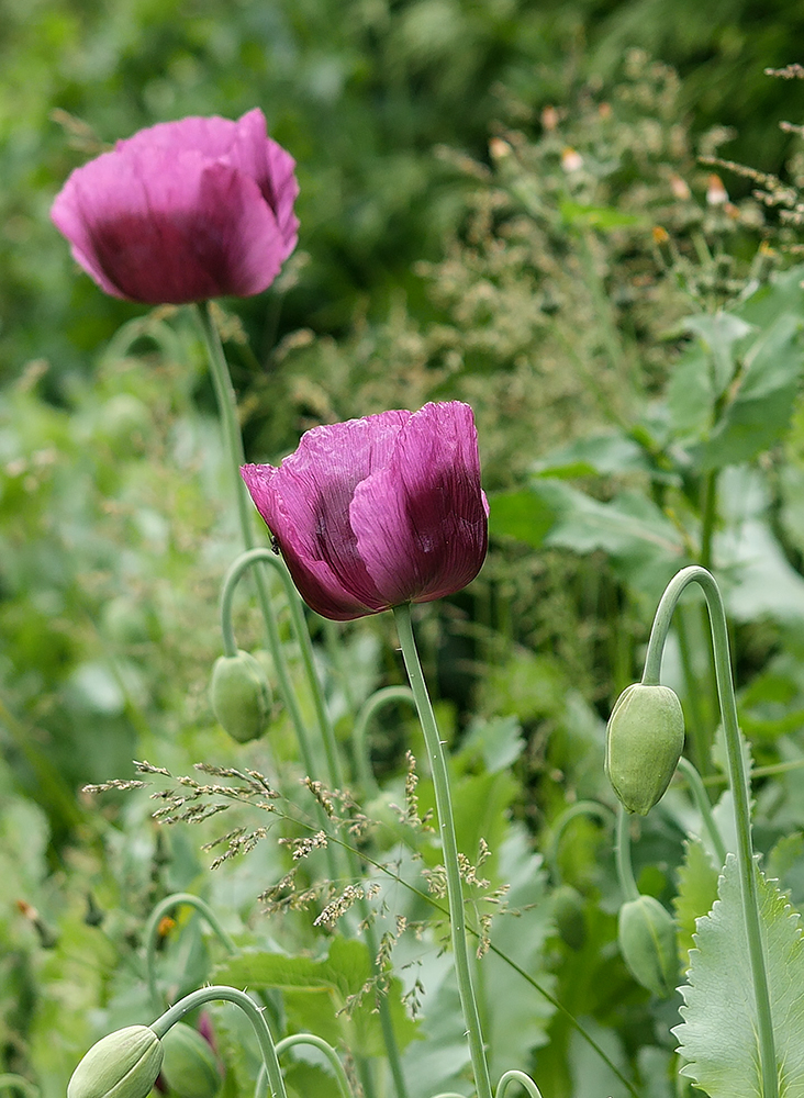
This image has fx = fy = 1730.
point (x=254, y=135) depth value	23.3 in
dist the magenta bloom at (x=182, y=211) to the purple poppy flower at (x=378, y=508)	7.0 in
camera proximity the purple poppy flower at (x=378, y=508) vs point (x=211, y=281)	The purple poppy flower at (x=378, y=508)
